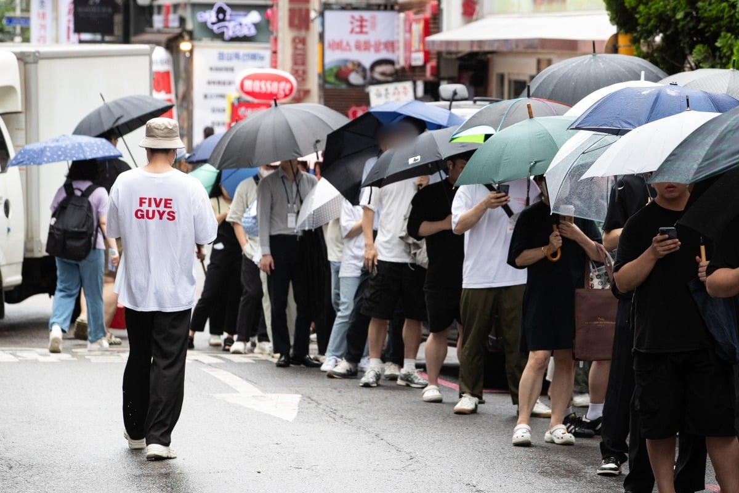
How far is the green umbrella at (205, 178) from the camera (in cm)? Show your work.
Edges: (190, 172), (210, 192)
Actual span ≈ 29.3 cm
Span in the image = sqrt((210 - 190)^2 + (192 - 172)^2) = 28 px
Focal length ≈ 2450 px
Distance = focal length * actual span / span in the image = 2450 * 29.3 / 28 = 2563.8 cm
